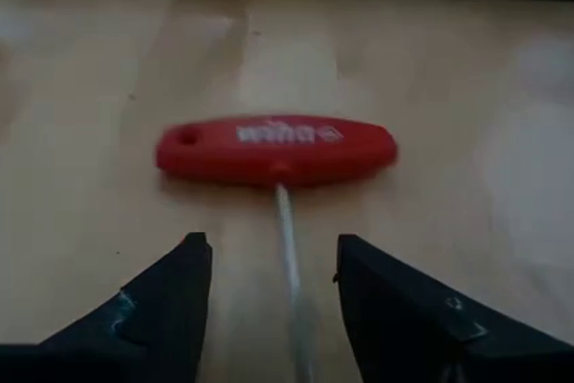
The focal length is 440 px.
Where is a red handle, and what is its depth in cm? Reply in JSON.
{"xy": [289, 150], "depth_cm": 13.9}
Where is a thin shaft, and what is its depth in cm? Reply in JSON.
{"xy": [301, 348], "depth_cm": 10.6}
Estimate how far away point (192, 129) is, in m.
0.148
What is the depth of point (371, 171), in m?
0.146
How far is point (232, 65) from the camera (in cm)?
20.1
